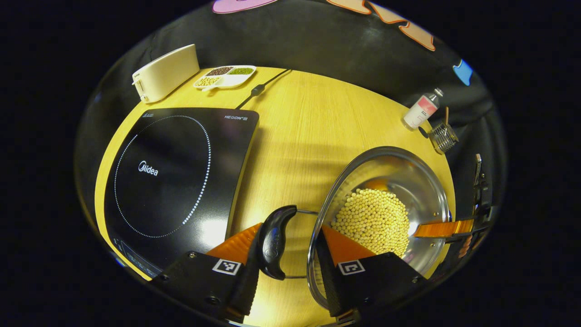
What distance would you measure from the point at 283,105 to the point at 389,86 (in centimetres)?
40.9

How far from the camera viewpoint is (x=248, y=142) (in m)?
0.17

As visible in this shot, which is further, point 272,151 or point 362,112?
point 362,112

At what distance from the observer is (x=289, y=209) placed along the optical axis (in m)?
0.13

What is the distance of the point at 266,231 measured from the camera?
0.366 feet

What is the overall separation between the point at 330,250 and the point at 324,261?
1.1 centimetres

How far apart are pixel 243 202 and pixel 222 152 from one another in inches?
3.08

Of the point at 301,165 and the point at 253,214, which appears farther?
the point at 301,165

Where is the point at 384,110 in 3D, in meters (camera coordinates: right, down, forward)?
(0.279, -0.190, 0.337)

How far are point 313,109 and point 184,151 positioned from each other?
0.25 meters

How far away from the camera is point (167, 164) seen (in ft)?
0.46

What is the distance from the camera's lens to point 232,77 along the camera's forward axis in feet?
0.96

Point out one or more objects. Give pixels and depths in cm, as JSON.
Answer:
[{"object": "pot", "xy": [390, 200], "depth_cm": 19.4}, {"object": "induction cooktop", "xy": [172, 177], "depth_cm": 13.5}]

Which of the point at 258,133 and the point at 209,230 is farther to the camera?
the point at 258,133

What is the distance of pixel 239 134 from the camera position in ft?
0.57

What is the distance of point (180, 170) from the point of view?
0.14 m

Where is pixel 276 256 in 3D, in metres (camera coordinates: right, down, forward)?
(-0.012, 0.083, 0.097)

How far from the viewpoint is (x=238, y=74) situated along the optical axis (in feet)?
1.00
